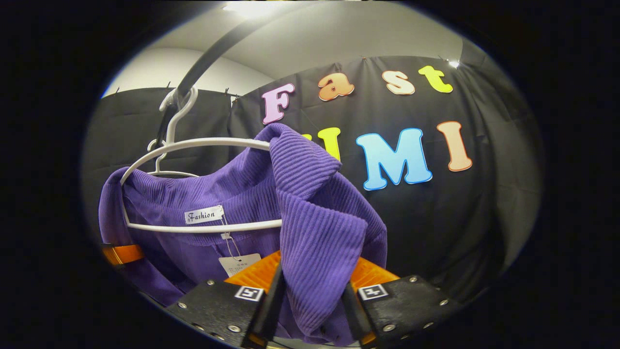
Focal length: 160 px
What is the true 3D distance from the spot at pixel 239,225 to the spot at pixel 339,183? [cm]
Answer:
10.8
The spot at pixel 367,91 vs the spot at pixel 238,79: is the first one nearer the camera?
Answer:
yes
Find the real distance, not the image one, between the spot at pixel 367,91 and the spot at pixel 393,244. [cm]
Answer:
104.1
Does the spot at pixel 393,244 appear deeper in the image than the spot at pixel 339,183?
Answer:
yes
